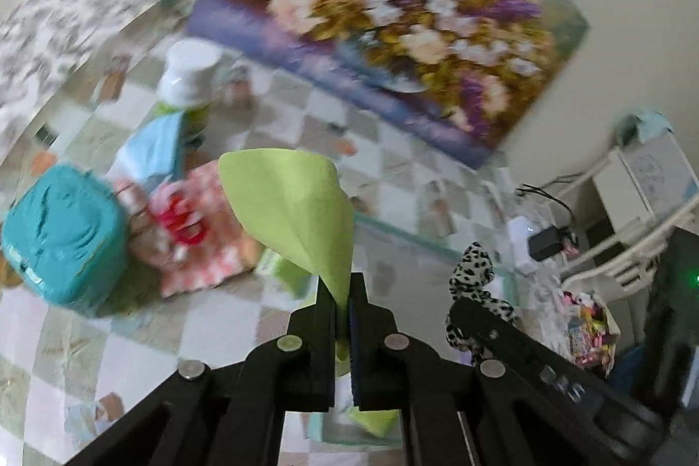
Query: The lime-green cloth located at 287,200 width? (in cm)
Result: 5.7
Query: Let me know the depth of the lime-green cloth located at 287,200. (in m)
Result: 0.111
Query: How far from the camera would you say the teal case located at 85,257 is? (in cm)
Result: 13.8
